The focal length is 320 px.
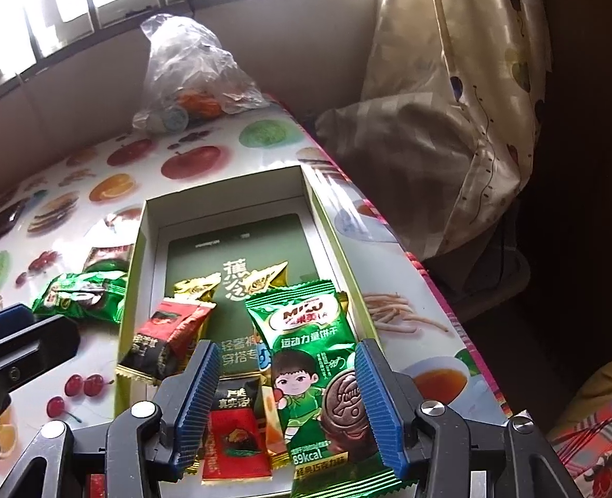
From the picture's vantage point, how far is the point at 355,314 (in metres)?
0.191

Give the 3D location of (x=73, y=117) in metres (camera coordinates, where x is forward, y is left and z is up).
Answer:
(0.478, 0.460, 0.272)

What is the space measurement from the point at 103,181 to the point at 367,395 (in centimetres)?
45.1

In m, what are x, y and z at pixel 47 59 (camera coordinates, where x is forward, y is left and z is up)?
(0.391, 0.500, 0.388)

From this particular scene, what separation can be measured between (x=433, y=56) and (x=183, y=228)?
0.577 metres

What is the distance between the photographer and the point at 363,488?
10.0 centimetres

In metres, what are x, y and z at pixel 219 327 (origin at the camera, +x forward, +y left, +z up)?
(0.208, 0.059, -0.053)

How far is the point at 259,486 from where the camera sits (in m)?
0.133

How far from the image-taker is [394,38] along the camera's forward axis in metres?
0.532

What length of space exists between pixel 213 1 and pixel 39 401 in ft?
2.167

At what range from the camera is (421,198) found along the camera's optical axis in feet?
1.767

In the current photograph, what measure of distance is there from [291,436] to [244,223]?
0.643 feet

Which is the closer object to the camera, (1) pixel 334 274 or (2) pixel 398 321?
(2) pixel 398 321

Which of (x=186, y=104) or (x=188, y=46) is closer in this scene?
(x=188, y=46)

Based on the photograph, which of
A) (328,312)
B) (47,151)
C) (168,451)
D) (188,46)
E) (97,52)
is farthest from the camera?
(47,151)

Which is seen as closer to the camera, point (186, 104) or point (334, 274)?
point (334, 274)

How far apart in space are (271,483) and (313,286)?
119 mm

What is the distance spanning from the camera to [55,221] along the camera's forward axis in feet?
1.092

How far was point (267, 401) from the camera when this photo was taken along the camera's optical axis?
15.3 centimetres

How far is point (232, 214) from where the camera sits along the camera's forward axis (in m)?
0.283

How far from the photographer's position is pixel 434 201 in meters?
0.528

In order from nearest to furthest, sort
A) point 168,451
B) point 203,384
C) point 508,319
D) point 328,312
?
1. point 168,451
2. point 203,384
3. point 328,312
4. point 508,319

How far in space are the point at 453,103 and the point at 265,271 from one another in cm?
49.6
